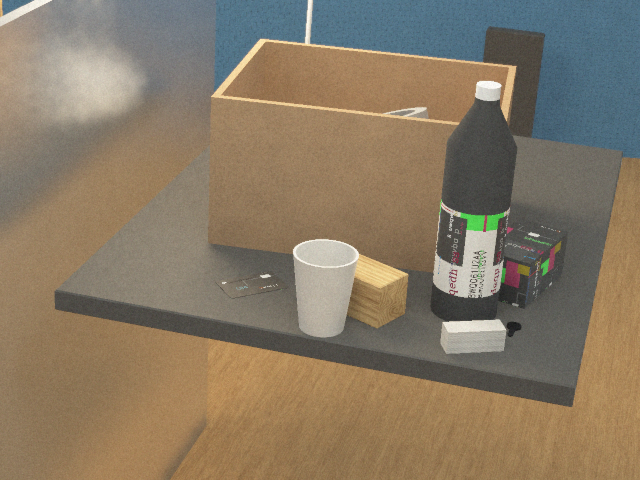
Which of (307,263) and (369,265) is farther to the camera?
(369,265)

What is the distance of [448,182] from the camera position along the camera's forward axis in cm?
164.1

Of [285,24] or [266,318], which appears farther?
[285,24]

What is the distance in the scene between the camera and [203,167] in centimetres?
214.5

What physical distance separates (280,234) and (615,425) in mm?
1349

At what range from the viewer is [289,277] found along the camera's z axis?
179.5cm

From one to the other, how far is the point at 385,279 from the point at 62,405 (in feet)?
2.128

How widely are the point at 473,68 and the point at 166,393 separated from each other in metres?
0.932

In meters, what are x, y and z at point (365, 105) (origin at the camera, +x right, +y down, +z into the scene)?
(0.071, -0.211, 2.060)

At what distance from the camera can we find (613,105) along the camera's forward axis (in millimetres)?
4406

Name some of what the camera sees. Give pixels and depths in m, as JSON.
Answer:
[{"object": "cup", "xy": [324, 285], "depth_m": 1.606}, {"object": "bottle", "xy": [474, 211], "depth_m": 1.631}]

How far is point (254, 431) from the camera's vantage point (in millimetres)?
2816

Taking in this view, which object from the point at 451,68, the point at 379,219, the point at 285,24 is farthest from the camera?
the point at 285,24

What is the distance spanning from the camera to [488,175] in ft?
5.284

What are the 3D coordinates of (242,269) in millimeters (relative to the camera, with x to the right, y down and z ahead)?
(-107, 41, 1809)

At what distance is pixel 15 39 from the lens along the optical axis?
170.2 cm

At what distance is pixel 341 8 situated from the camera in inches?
169.54

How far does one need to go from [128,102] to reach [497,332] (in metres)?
0.788
